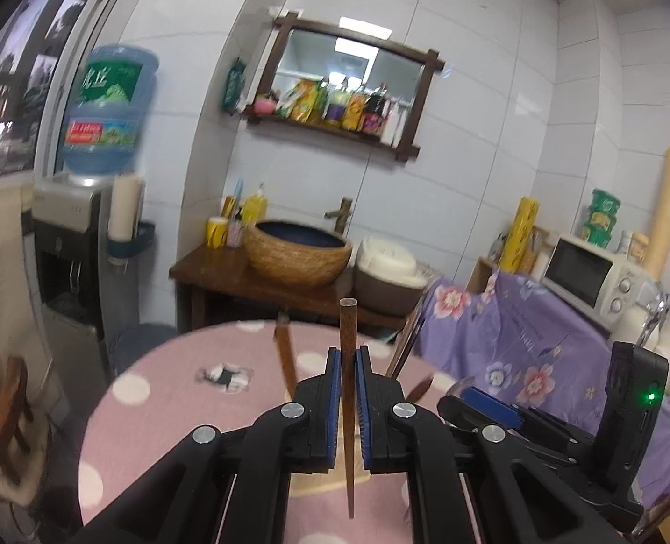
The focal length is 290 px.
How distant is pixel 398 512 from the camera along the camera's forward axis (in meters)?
0.29

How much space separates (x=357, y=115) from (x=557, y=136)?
3.491 ft

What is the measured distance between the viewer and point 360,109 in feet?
3.33

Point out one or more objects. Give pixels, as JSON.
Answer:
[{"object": "upright chopstick", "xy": [347, 342]}]

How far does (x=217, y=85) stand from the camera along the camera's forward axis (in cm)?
73.5

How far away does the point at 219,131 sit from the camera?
90.4cm

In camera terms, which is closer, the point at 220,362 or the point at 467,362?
the point at 220,362

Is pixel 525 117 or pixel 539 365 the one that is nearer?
pixel 539 365

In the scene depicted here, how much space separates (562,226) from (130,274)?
1763 millimetres

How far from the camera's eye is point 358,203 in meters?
1.24

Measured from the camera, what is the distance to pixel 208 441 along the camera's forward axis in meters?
0.06

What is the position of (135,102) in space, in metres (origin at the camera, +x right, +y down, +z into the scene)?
(-0.580, -0.491, 0.567)

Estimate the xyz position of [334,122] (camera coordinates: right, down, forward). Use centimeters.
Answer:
(-0.8, -59.8, 103.3)

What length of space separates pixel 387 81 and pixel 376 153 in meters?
0.35

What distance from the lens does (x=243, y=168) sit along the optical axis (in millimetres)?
1152

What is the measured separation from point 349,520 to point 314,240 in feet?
3.31

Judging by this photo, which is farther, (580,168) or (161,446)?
(580,168)

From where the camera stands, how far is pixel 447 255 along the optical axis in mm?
1342
